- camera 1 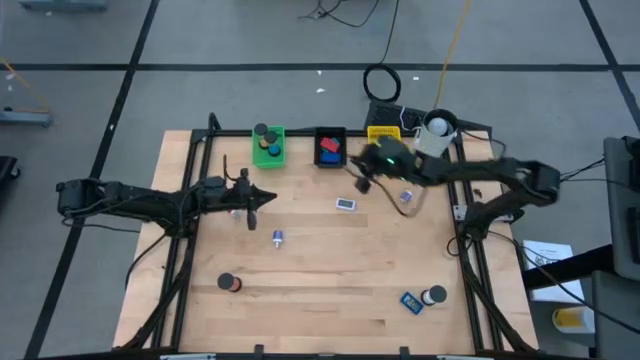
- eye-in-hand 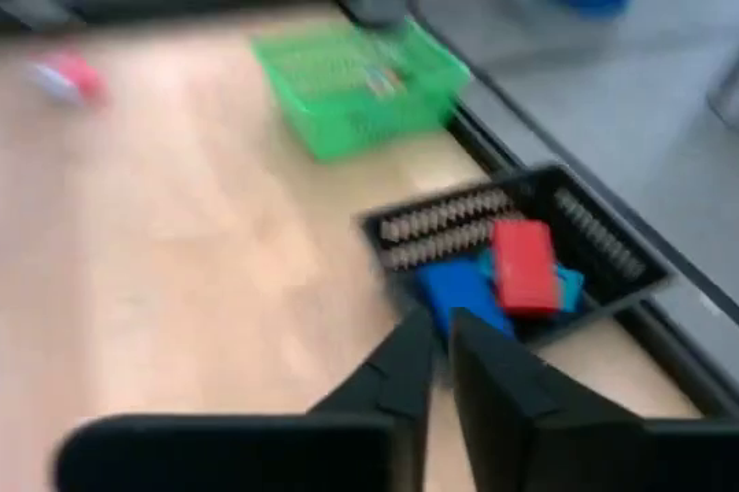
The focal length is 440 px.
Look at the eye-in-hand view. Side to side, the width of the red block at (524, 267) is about 1.5 inches.
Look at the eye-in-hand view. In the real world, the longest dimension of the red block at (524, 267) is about 2.5 inches.
